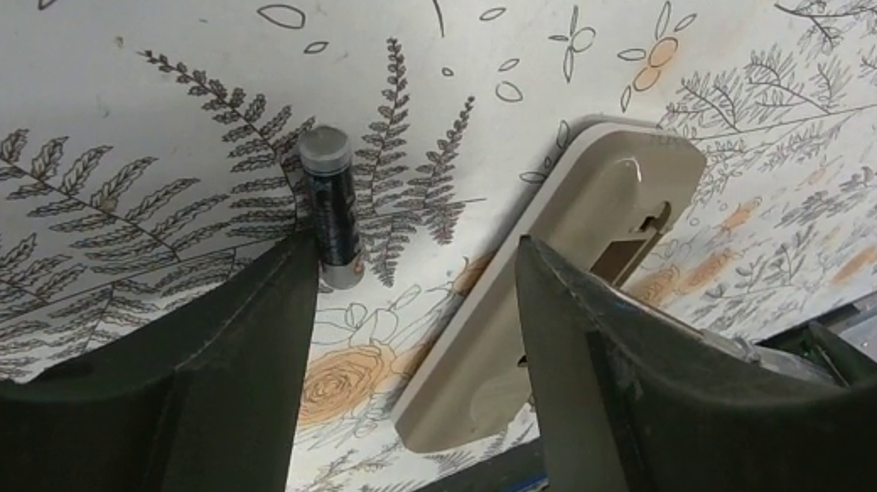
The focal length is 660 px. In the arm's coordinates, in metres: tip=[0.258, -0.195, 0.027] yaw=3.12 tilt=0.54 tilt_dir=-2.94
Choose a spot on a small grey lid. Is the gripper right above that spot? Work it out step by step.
Small grey lid: pixel (324, 147)
Spot straight below the gripper: (389, 214)
Gap right in the image ≈ -0.016 m
Gap up in the image ≈ 0.033 m
Image right, in the arm's axes = (cos(yaw), sin(yaw)) = (cos(3.12), sin(3.12)) = (-1.000, 0.022)
Image up, in the arm's axes = (-sin(yaw), cos(yaw)) = (-0.022, -1.000)
Move = gap right · image right + gap up · image up = -0.016 · (-1.000, 0.022) + 0.033 · (-0.022, -1.000) = (0.015, -0.033) m
Goal = tip + move = (0.258, -0.195) + (0.015, -0.033) = (0.273, -0.228) m
Length of the move = √(0.015² + (-0.033)²) = 0.036 m
Lined up (within 0.02 m)? 0.036 ≥ 0.02, so no
